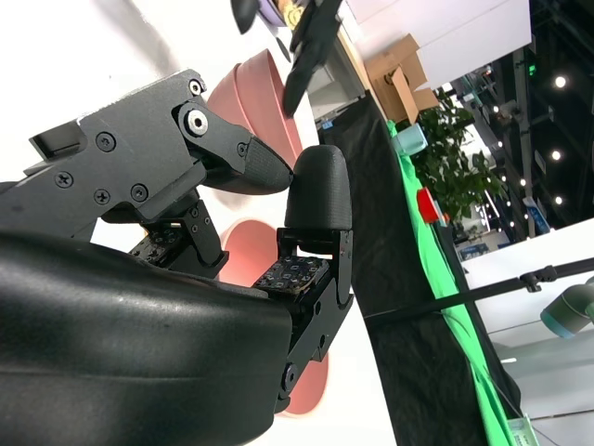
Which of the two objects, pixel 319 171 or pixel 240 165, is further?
pixel 319 171

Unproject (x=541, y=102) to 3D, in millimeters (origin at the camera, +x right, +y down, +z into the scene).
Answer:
(2979, -1508, 4454)

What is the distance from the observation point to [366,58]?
215.0cm

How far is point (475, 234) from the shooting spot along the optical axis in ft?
15.46

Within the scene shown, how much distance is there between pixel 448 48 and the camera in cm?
218.8

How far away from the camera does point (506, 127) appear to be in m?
4.57

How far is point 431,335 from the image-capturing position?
2.864ft

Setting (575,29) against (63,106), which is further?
(575,29)

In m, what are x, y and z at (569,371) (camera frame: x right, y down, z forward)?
(1.087, 0.588, 1.456)

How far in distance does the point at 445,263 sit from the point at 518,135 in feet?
14.61

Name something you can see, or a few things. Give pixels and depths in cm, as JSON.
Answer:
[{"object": "single pink bowl", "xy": [243, 249], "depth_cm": 27.2}]

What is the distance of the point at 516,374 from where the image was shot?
1543 millimetres

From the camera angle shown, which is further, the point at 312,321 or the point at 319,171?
the point at 319,171

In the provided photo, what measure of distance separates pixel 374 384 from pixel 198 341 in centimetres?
49.4

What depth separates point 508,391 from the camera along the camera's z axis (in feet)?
3.83

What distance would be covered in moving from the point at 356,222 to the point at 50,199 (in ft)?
3.28

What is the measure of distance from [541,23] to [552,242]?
3552 millimetres

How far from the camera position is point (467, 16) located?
2065 mm
